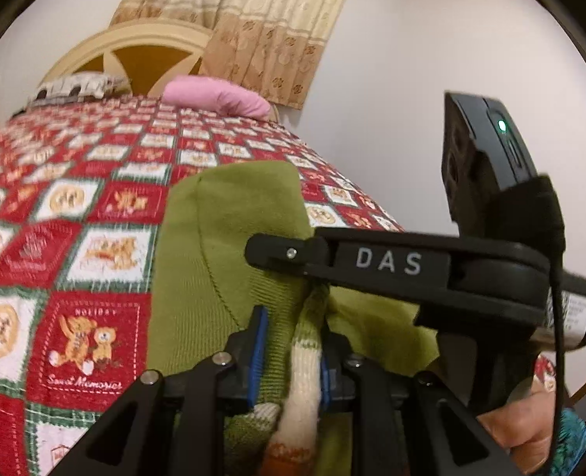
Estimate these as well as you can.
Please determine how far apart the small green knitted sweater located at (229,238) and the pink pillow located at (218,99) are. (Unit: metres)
1.059 m
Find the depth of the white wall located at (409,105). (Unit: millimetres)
1318 mm
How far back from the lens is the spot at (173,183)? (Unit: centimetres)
30.5 cm
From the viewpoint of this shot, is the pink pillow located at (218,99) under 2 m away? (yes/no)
yes
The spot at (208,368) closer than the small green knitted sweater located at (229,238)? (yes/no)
yes
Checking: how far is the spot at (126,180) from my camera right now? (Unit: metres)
0.268 m
